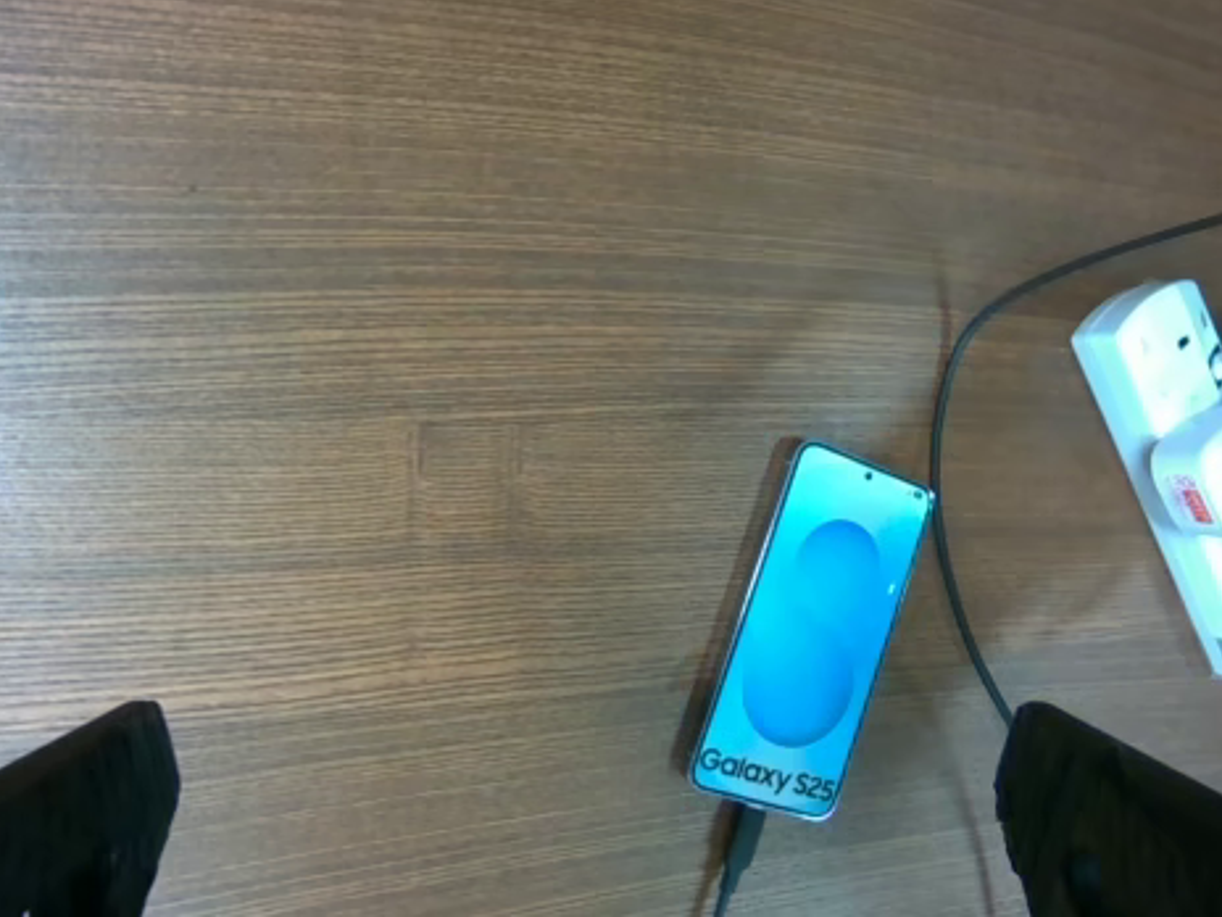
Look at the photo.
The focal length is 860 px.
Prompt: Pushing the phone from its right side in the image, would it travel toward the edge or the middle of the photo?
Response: the middle

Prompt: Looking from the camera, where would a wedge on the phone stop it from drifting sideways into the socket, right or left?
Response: right

